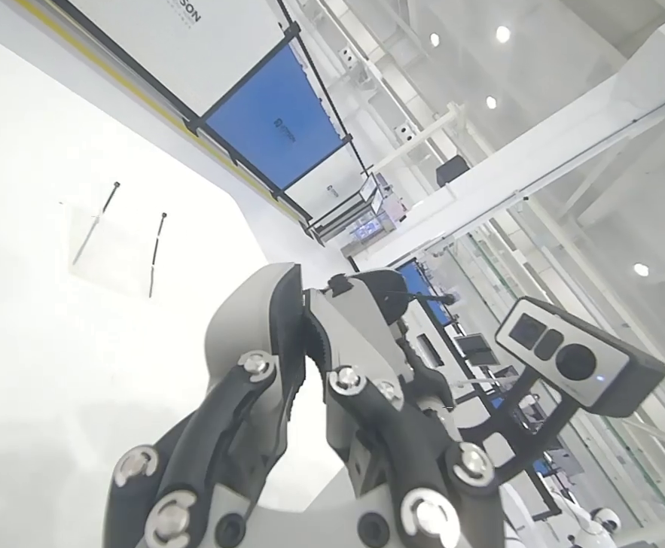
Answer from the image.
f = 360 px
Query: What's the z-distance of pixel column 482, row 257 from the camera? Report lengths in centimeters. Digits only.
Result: 485.2
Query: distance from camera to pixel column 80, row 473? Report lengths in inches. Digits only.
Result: 7.7
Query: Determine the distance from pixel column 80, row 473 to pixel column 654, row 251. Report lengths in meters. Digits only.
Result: 4.758
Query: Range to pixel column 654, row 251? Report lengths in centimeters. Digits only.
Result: 360.9
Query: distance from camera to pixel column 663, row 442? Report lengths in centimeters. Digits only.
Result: 389.2
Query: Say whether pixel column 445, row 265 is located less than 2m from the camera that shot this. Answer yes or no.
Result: no
